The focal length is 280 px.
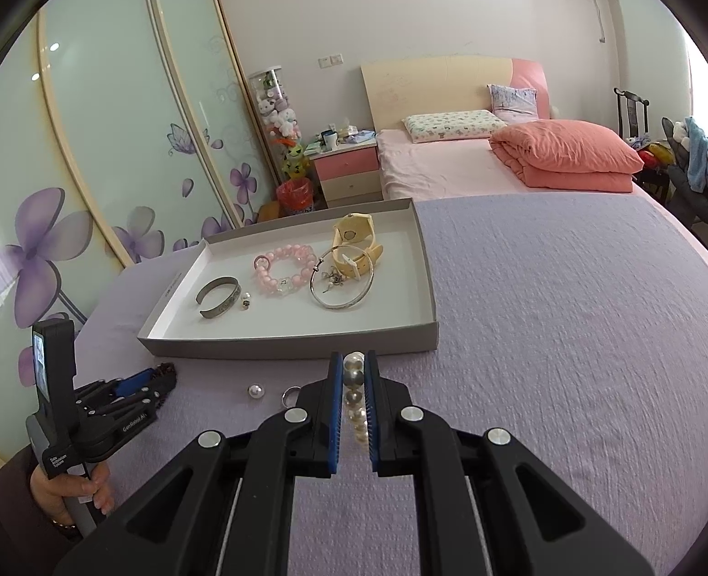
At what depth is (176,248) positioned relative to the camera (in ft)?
3.516

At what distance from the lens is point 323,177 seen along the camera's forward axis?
1884 mm

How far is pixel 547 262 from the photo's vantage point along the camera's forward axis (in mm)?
255

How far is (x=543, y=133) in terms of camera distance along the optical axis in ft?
2.805

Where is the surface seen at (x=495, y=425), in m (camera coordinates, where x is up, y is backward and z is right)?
(-0.093, -0.159, 0.097)

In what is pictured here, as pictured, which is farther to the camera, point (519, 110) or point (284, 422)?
point (519, 110)

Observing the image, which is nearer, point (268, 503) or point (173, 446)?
point (268, 503)

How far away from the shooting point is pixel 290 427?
0.068m

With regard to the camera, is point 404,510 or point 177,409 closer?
point 404,510

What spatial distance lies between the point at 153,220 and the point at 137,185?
17.0 cm

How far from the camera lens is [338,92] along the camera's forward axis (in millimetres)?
1748

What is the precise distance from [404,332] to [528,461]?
5.90 inches

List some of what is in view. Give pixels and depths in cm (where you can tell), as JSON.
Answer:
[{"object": "red beads", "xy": [165, 370], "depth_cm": 24.8}, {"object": "white pearl bracelet", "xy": [354, 395]}]

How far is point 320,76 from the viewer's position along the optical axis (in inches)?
65.33

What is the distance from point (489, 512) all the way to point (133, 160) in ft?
4.342

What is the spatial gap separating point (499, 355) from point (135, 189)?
1.248 metres

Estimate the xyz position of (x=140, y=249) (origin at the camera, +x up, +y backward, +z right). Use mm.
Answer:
(149, -851, -825)

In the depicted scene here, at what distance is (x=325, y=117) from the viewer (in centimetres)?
188.3
